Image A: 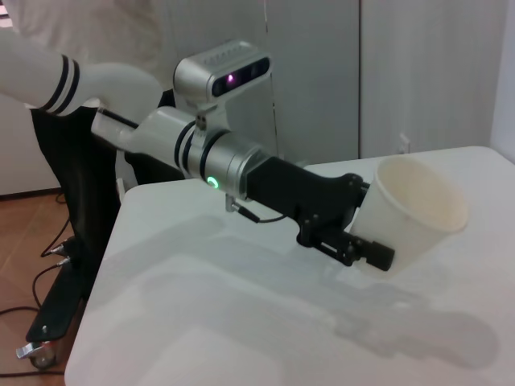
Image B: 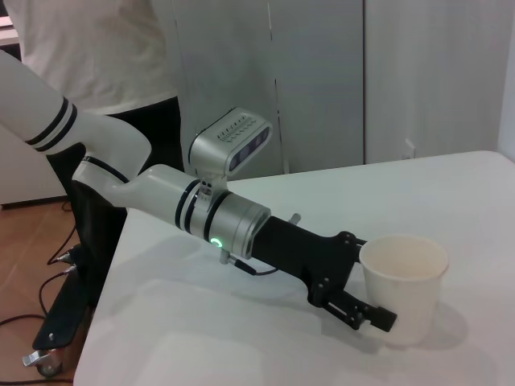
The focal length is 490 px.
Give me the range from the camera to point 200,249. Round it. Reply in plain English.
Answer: It's 0.6 metres away.
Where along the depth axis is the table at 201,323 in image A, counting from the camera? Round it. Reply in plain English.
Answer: Roughly 0.5 metres from the viewpoint.
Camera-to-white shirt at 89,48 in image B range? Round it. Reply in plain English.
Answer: The white shirt at 89,48 in image B sits about 1.1 metres away.
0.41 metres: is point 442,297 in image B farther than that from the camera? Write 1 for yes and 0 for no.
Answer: 1
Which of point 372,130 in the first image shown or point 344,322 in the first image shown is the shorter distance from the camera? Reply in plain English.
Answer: Point 344,322 in the first image shown is nearer the lens.
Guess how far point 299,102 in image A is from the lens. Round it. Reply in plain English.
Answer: Estimated at 2.1 metres.
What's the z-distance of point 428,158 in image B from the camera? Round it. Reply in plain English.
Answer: 0.8 metres from the camera.
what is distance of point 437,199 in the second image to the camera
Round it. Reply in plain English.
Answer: Roughly 0.7 metres from the viewpoint.
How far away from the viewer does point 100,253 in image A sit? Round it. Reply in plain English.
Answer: Maybe 1.6 metres.
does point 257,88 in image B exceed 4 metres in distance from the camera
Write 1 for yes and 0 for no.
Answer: 0
